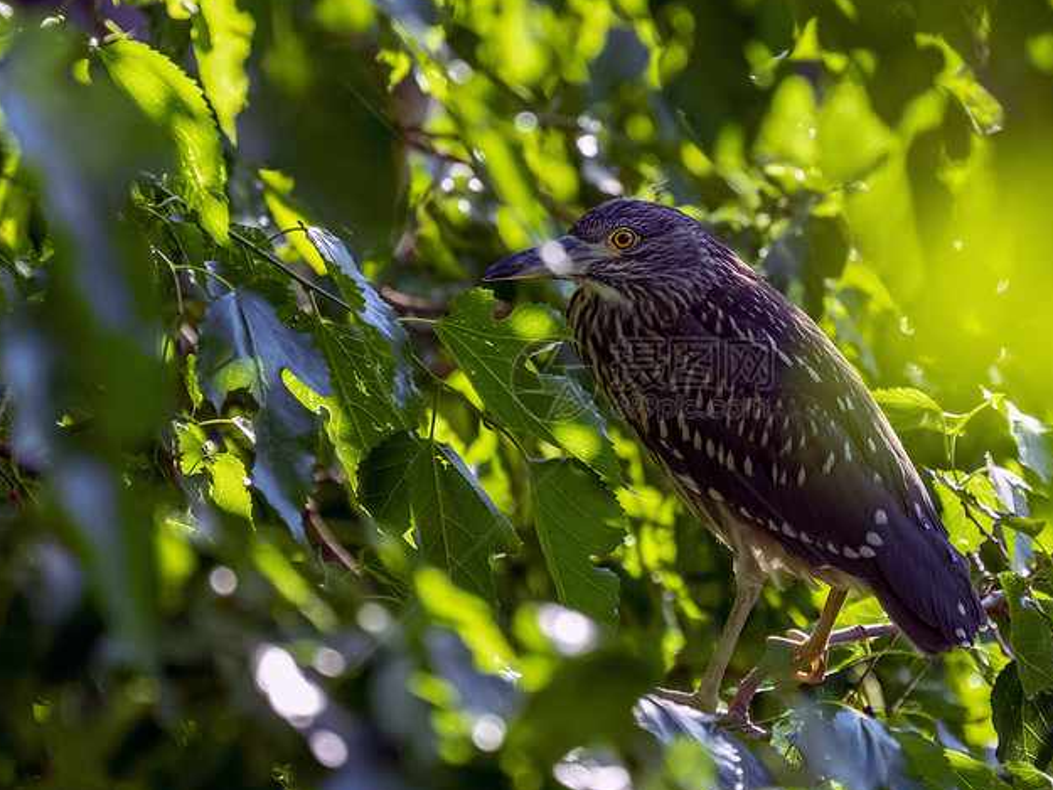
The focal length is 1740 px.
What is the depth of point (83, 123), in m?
0.710
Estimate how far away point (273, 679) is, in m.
0.709
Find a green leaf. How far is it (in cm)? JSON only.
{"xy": [260, 369], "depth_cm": 99.0}
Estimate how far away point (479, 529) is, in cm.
109.8
